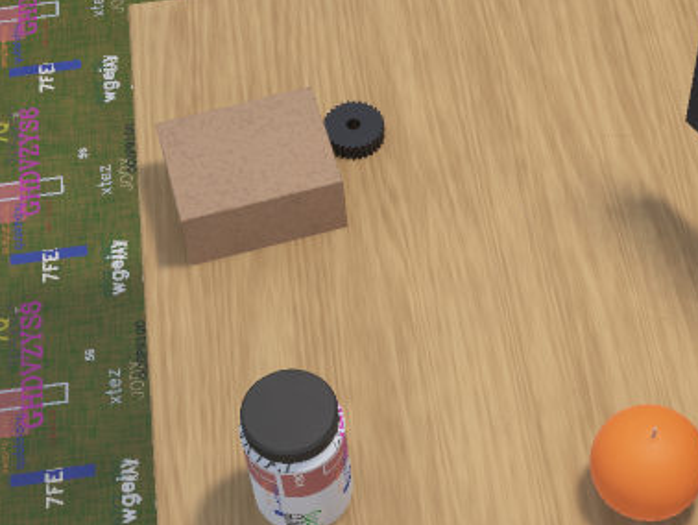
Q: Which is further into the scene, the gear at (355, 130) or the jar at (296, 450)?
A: the gear
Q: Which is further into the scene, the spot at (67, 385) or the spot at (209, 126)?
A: the spot at (67, 385)
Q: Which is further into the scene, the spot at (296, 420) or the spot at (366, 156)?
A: the spot at (366, 156)
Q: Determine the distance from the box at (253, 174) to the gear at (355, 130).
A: about 10.8 centimetres
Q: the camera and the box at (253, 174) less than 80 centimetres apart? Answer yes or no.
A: no
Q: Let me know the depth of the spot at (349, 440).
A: about 108.3 centimetres
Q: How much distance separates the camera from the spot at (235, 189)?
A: about 114.0 centimetres
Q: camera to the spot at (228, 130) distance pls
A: about 117.1 centimetres
